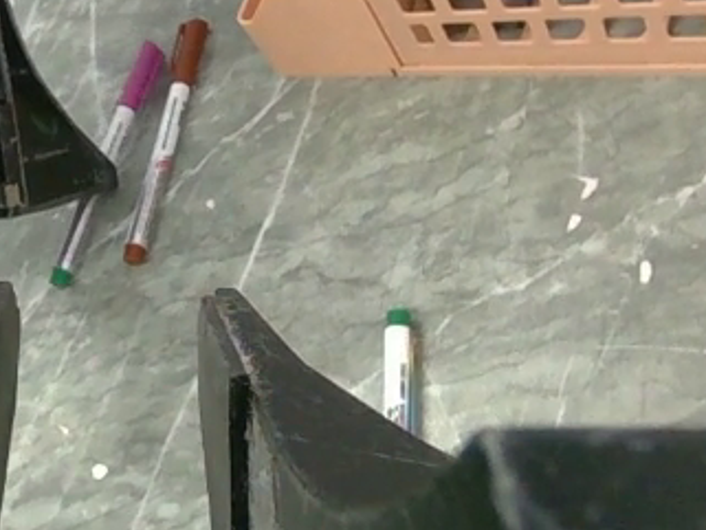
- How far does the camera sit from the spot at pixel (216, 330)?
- ~12.3 centimeters
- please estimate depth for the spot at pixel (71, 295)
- ~45.2 centimeters
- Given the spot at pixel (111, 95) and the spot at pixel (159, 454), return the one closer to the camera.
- The spot at pixel (159, 454)
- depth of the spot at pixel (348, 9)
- ~40.1 centimeters
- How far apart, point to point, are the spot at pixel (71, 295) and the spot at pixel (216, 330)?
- ~35.0 centimeters
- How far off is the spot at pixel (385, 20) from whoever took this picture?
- ~40.6 centimeters
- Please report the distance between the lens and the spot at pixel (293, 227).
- ~42.3 centimeters
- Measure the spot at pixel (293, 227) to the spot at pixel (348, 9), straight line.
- ~9.6 centimeters
